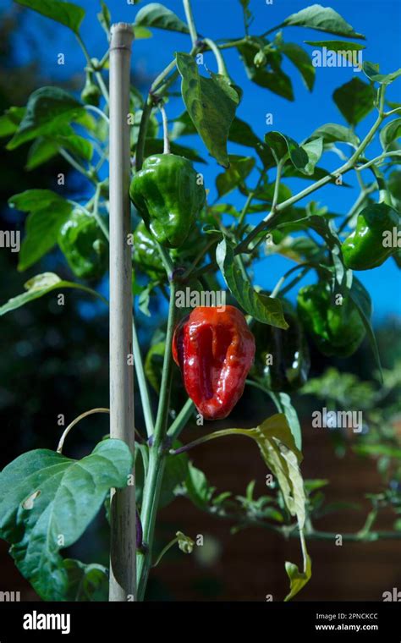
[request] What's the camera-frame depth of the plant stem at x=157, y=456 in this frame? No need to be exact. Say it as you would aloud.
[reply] Twenty-two inches.
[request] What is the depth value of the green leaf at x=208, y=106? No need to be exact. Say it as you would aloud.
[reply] Twenty inches.
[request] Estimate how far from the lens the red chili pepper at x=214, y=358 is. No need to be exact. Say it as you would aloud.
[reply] Twenty-one inches.
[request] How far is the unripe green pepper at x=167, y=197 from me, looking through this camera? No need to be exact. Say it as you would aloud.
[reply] Twenty-one inches.
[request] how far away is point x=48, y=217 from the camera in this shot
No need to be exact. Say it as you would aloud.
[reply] Twenty-eight inches.
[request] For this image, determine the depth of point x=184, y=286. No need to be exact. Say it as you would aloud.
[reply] Twenty-two inches.
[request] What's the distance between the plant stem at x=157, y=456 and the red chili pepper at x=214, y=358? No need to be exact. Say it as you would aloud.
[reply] Two inches.
